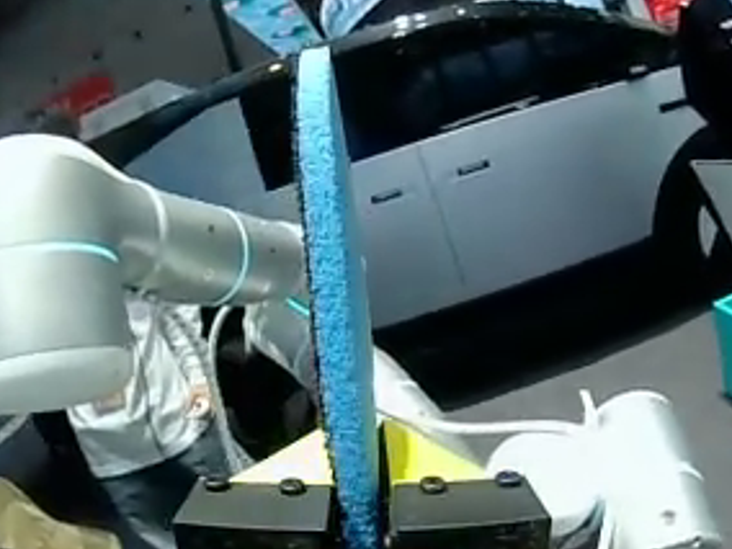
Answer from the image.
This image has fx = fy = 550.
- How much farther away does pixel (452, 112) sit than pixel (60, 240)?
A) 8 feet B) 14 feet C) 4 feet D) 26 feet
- A) 8 feet
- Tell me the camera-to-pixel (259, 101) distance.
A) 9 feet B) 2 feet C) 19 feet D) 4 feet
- A) 9 feet
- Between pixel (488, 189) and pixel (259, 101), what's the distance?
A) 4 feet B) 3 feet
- A) 4 feet
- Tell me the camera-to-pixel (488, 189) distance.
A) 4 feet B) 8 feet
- B) 8 feet
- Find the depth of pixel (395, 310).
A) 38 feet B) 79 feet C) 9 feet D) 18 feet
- C) 9 feet
